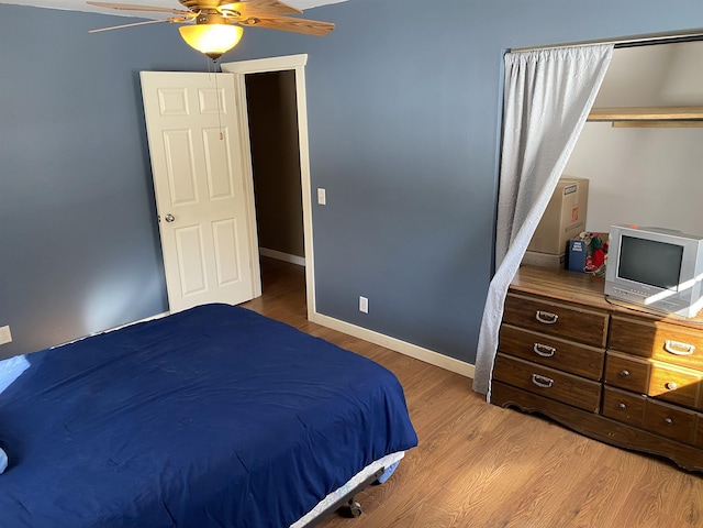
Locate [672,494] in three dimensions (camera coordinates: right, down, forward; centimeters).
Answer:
(145, 104, 242)

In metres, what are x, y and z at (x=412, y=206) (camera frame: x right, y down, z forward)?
(0.40, -0.38, 3.50)

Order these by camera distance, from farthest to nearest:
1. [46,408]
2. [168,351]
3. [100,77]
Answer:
[100,77] > [168,351] > [46,408]

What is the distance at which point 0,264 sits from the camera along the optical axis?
138 inches

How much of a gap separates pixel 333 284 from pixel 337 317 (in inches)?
10.7

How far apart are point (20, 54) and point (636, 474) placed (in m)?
4.25

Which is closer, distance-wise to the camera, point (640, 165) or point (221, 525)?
point (221, 525)

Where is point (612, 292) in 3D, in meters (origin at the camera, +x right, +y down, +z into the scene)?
(1.30, 0.14, 2.68)

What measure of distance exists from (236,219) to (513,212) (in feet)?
8.13

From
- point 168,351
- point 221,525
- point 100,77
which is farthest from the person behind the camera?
point 100,77

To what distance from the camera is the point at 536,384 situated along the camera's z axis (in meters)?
2.95

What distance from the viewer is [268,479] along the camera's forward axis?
1.86m

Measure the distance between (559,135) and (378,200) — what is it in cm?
131

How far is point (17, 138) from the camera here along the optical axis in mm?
3475

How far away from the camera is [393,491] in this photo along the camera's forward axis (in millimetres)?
2512

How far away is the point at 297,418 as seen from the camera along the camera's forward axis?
201 cm

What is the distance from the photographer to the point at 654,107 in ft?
9.36

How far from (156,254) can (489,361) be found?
9.00 feet

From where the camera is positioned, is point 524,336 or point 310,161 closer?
point 524,336

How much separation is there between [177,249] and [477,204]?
7.87 ft

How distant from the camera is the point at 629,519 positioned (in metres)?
2.29

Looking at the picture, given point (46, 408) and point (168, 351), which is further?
point (168, 351)

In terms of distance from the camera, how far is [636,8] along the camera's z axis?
2.43m
